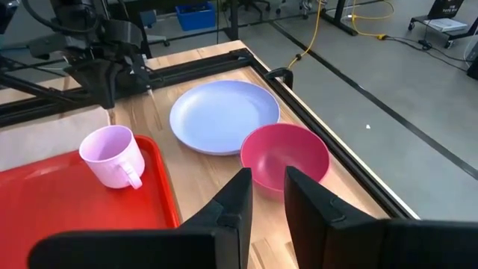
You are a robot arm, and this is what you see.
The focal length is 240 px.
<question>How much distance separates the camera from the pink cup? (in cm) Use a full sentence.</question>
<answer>Looking through the camera, the pink cup is about 40.0 cm away.</answer>
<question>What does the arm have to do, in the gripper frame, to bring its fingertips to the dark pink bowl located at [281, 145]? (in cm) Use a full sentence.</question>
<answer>The TCP reaches the dark pink bowl located at [281, 145] after a tool-frame translation of 6.1 cm right, 12.6 cm down and 33.6 cm forward.</answer>
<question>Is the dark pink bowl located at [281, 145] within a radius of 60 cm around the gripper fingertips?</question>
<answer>Yes.</answer>
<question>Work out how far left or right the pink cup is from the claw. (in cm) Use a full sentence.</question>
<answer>The sideways correction needed to align the end effector with the pink cup is 23.4 cm left.</answer>
